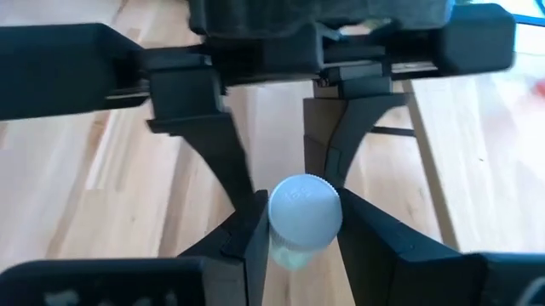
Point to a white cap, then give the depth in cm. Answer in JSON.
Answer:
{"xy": [305, 212], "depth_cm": 9.2}

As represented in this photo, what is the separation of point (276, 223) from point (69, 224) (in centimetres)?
27.5

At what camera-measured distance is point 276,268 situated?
0.915 feet

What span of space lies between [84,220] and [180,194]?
9.3cm

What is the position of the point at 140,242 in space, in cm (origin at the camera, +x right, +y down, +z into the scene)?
(-13.5, 8.8, 27.1)

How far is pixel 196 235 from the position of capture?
28.2 centimetres

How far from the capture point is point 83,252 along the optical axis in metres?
0.259

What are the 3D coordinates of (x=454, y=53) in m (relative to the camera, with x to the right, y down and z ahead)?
(0.076, -0.043, 0.118)

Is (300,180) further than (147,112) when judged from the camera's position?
No

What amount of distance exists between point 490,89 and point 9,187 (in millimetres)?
461

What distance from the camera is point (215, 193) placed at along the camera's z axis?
30.6cm

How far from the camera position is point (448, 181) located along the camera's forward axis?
0.595 feet

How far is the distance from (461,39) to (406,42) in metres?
0.022

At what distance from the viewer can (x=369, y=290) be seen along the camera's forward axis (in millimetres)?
74

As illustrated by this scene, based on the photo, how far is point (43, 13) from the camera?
0.387 m

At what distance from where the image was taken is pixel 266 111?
0.368 m

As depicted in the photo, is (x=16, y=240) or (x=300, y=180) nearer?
(x=300, y=180)

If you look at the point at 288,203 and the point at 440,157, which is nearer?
the point at 288,203
